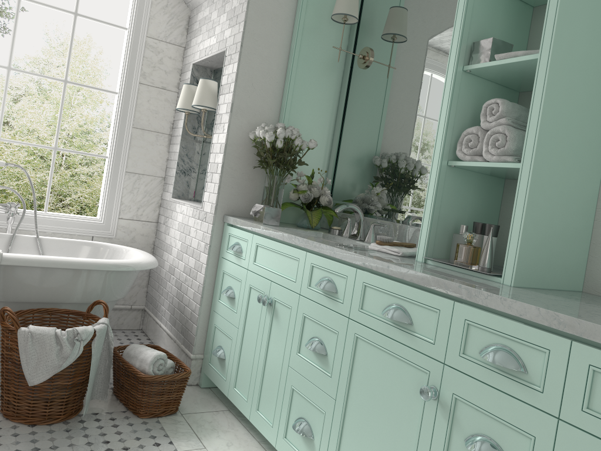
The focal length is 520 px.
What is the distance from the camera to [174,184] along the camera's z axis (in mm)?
4177

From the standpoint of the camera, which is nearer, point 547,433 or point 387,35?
point 547,433

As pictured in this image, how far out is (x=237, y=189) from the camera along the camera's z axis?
3452 mm

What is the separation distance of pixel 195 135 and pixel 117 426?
2.12 meters

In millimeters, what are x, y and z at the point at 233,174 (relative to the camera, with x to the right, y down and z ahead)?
(-439, -194, 3430)

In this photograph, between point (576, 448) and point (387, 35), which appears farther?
point (387, 35)

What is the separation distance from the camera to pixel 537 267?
1924mm

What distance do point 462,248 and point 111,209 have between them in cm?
1138

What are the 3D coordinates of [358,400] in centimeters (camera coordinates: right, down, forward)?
(23, 78, 207)

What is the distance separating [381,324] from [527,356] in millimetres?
620

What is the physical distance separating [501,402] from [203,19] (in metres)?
3.52

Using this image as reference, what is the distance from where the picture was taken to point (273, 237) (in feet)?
9.21

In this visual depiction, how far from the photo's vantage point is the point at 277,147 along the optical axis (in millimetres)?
3181

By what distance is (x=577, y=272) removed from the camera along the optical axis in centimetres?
206

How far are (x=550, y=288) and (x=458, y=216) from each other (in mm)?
502

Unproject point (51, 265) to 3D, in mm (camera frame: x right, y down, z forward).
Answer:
(-1437, 359, 3007)

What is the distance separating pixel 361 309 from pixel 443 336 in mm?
449

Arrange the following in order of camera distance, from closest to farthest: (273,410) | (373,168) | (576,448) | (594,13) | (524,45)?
(576,448)
(594,13)
(524,45)
(273,410)
(373,168)

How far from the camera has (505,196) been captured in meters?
2.45

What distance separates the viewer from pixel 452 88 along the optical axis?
224 cm

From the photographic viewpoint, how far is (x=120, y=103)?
4171 millimetres

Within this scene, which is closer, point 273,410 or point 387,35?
point 273,410

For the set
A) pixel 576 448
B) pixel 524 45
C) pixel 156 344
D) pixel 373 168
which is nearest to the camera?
pixel 576 448
